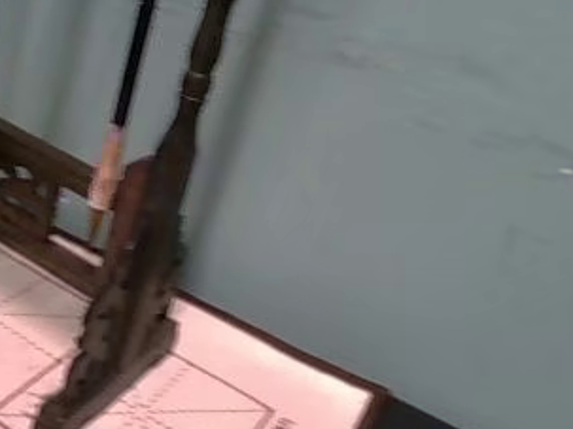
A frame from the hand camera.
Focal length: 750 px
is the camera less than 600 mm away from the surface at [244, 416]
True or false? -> true
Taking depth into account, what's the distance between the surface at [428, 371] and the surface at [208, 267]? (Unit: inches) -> 5.9 in
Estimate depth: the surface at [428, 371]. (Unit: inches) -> 17.8 in
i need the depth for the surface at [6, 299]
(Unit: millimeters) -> 394 mm
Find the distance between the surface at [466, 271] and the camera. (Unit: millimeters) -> 426 mm
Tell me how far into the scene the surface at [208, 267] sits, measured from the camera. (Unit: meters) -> 0.475 m
